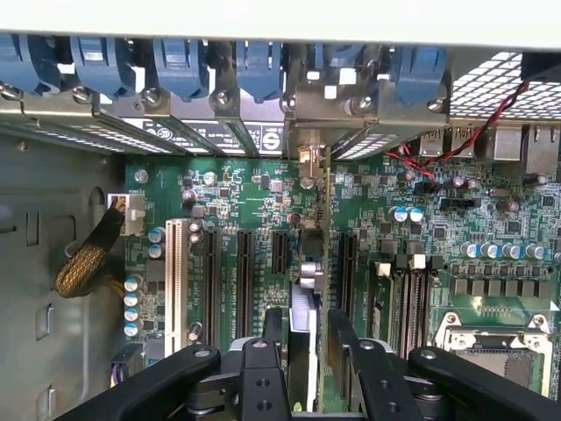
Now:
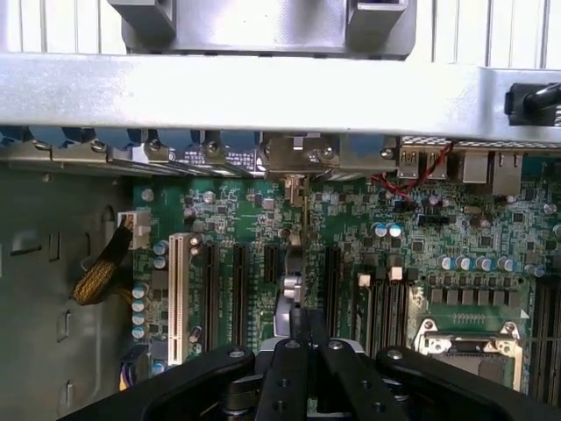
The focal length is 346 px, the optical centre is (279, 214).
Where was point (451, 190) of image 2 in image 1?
[476, 171]
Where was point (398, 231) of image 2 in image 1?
[419, 215]
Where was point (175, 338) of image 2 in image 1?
[173, 335]
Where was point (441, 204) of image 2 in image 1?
[466, 186]
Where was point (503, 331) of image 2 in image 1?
[531, 324]
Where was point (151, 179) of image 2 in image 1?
[145, 157]
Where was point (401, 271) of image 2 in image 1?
[424, 259]
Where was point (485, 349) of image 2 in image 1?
[512, 345]
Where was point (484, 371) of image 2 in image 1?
[511, 369]
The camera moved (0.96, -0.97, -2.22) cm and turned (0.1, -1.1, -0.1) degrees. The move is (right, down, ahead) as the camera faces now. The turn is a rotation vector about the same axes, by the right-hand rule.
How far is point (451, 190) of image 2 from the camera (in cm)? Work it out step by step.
Match in image 1: (476, 171)
Lens distortion: small
Corrected for the turn = (476, 171) rotated by (-0.1, 1.1, 0.1) degrees = (485, 171)
Parallax in x = 485 - 451 = 34 px
Pixels from centre = 485 - 279 = 206 px
Depth = (focal length · move right - pixels from centre · move ahead) / parallax = (346 · 0.96 - 206 · (-2.22)) / 34 = (332.16 - (-457.32)) / 34 = 789.48 / 34 = 23.2 cm
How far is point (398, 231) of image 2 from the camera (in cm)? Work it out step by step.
Match in image 1: (419, 215)
Lens distortion: small
Corrected for the turn = (419, 215) rotated by (-0.1, 1.1, 0.1) degrees = (427, 216)
Parallax in x = 427 - 398 = 29 px
Pixels from centre = 427 - 279 = 148 px
Depth = (focal length · move right - pixels from centre · move ahead) / parallax = (346 · 0.96 - 148 · (-2.22)) / 29 = (332.16 - (-328.56)) / 29 = 660.72 / 29 = 22.8 cm
